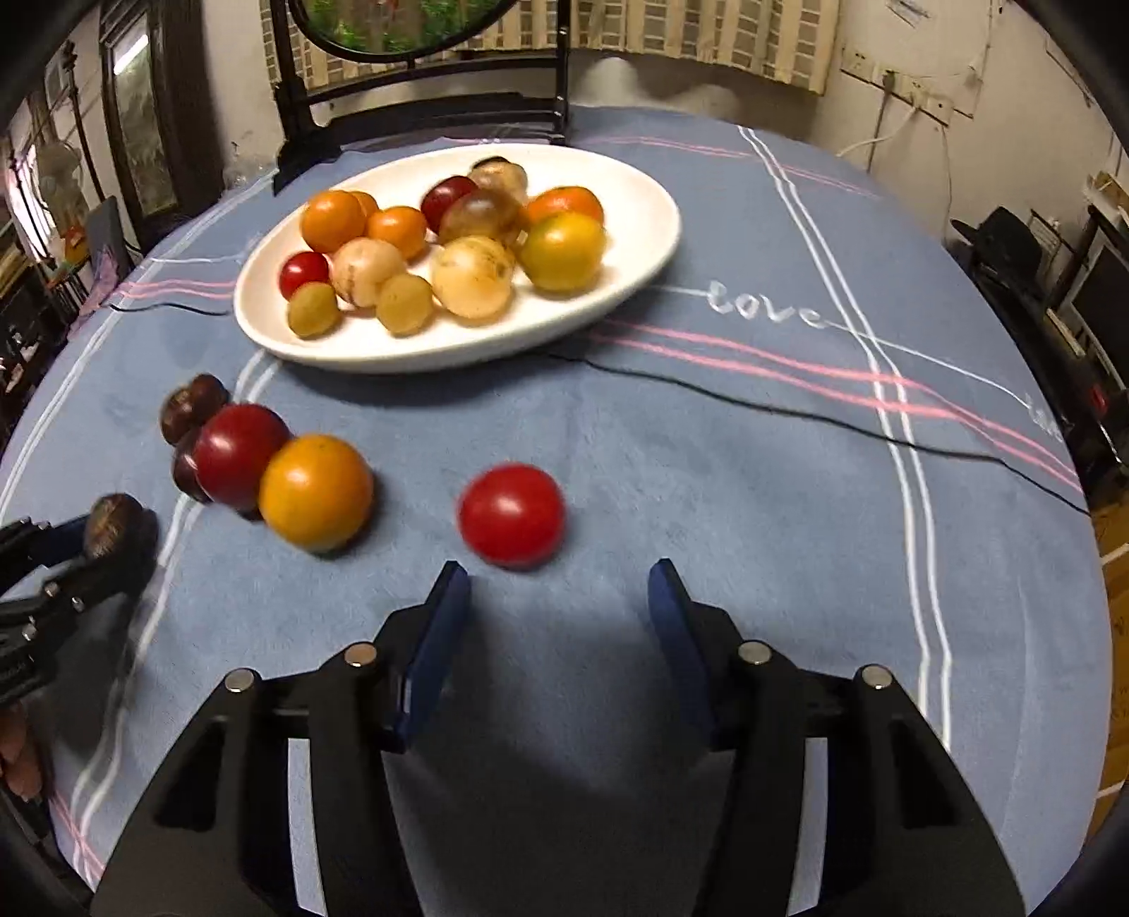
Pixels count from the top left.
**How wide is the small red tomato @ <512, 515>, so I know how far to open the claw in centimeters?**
3.2

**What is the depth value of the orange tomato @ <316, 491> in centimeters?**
11.3

